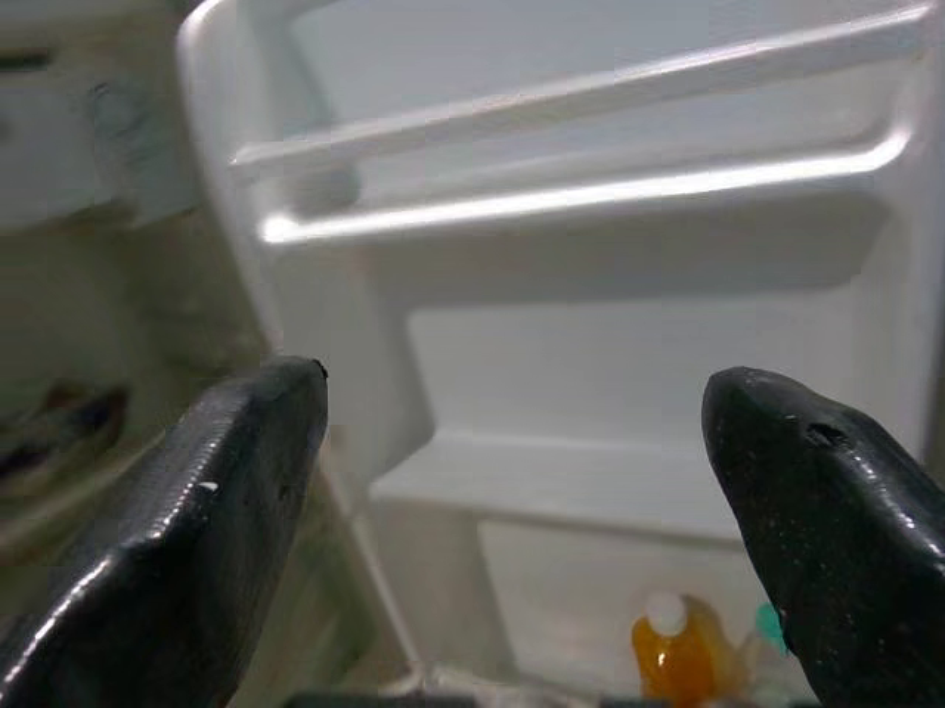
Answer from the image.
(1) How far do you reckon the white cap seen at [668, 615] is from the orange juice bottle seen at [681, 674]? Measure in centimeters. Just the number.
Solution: 4.8
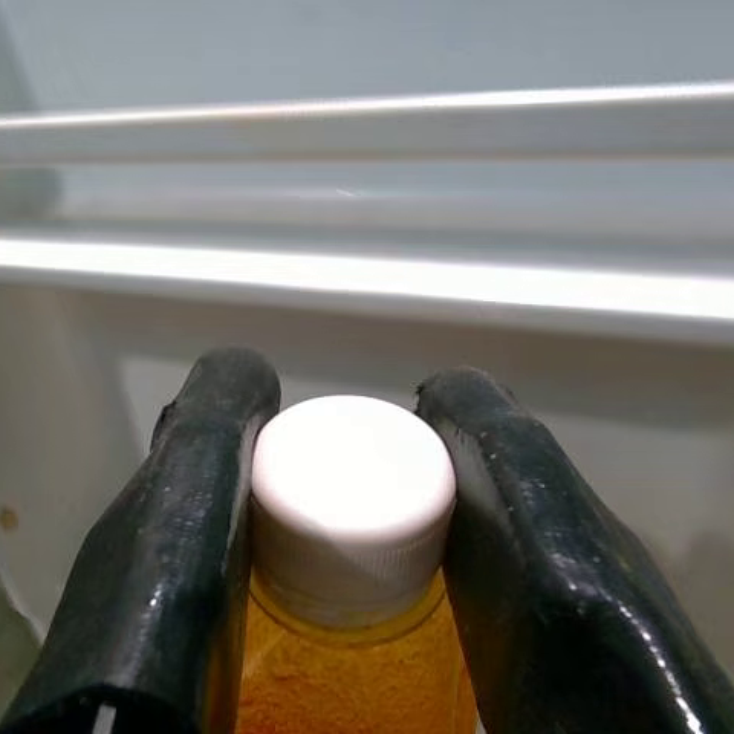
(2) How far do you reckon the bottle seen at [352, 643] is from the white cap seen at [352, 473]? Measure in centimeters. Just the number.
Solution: 2.2
